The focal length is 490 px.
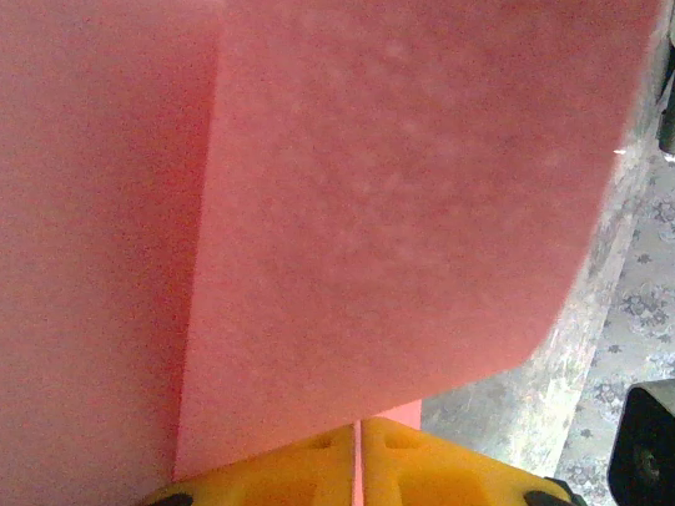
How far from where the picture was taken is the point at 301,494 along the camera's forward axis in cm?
6.7

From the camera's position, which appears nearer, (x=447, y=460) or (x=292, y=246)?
(x=292, y=246)

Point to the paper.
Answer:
[381,211]

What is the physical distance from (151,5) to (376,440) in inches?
2.61

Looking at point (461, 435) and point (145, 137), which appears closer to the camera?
point (145, 137)

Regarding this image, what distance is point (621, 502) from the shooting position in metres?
0.134

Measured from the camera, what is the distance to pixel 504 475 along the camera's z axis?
66 millimetres

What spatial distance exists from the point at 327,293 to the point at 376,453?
0.111 feet

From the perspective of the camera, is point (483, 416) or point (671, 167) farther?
point (671, 167)

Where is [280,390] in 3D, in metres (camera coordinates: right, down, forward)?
(-0.007, 0.017, 0.059)

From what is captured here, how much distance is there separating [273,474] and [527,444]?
0.983ft

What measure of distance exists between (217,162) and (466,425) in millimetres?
163

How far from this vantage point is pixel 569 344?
0.348m

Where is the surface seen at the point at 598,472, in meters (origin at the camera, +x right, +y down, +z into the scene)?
(0.331, 0.279, 0.603)

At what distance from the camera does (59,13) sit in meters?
0.042

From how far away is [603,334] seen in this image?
60.1cm

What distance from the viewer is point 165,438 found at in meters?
0.062

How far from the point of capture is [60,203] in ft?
0.146
